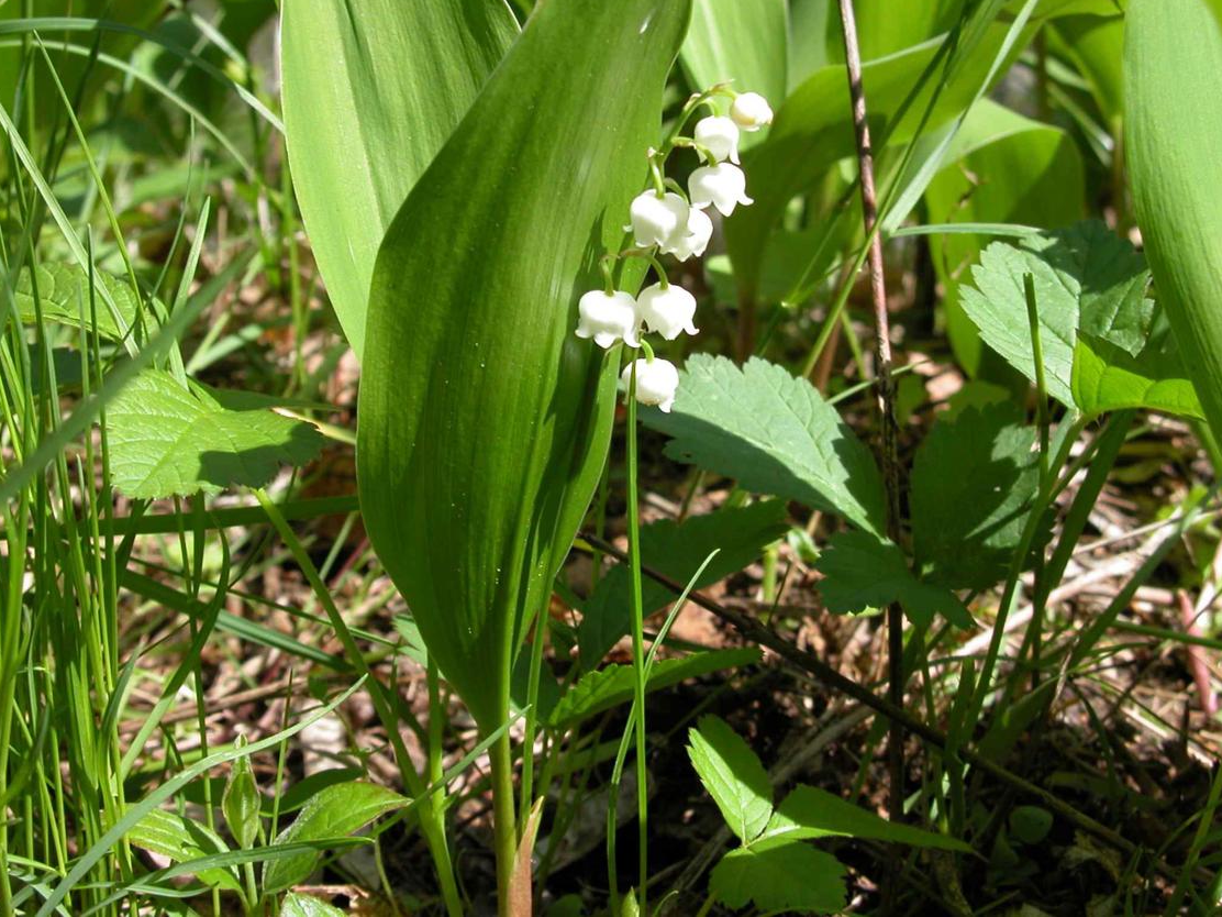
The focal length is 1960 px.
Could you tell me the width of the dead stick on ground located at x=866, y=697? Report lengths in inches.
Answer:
0.1
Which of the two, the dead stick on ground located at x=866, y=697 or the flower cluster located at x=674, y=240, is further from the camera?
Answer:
dead stick on ground
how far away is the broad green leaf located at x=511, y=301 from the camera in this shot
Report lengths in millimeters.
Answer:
349
